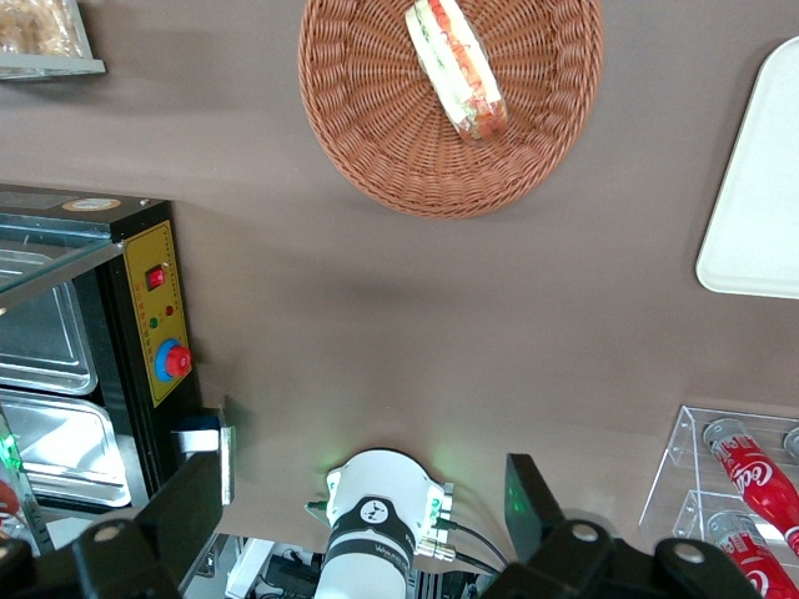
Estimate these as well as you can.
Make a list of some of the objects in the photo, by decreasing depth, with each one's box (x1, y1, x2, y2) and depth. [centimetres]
- clear acrylic bottle rack: [639, 407, 799, 585], 70.4 cm
- silver metal tray: [0, 389, 131, 507], 69.4 cm
- silver metal tray: [0, 241, 97, 396], 62.9 cm
- red soda bottle: [708, 512, 799, 599], 59.4 cm
- white rectangular tray: [697, 37, 799, 298], 54.9 cm
- red soda bottle: [703, 418, 799, 555], 54.8 cm
- brown wicker basket: [300, 0, 603, 218], 53.2 cm
- white rectangular tray: [0, 0, 106, 81], 51.3 cm
- wrapped sandwich: [406, 0, 508, 141], 43.0 cm

